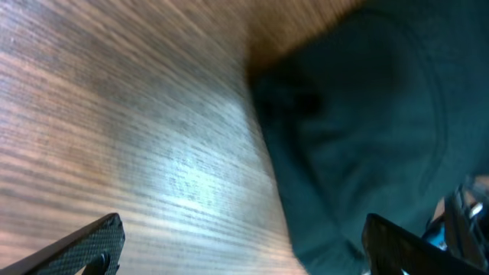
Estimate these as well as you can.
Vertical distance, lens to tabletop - 7.9 cm
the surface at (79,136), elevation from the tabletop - 0.0 cm
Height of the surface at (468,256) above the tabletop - 7.1 cm
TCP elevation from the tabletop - 3.3 cm
